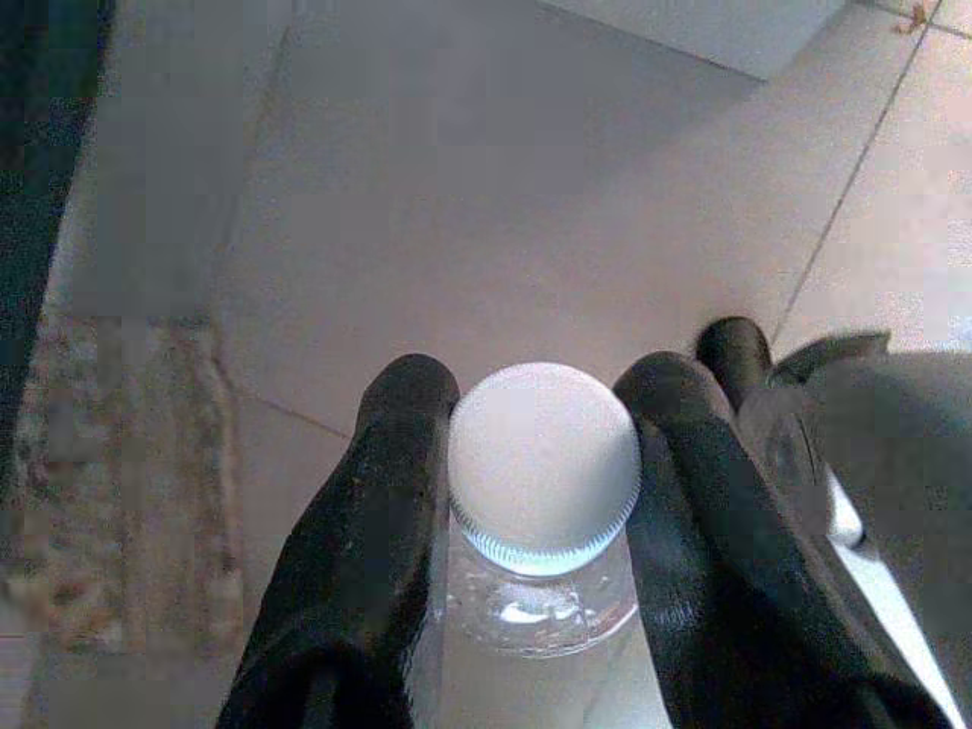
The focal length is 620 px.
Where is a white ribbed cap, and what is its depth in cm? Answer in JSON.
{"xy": [544, 462], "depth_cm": 8.2}
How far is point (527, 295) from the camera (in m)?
0.627
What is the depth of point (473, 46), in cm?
60.7
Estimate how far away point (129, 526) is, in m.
0.703
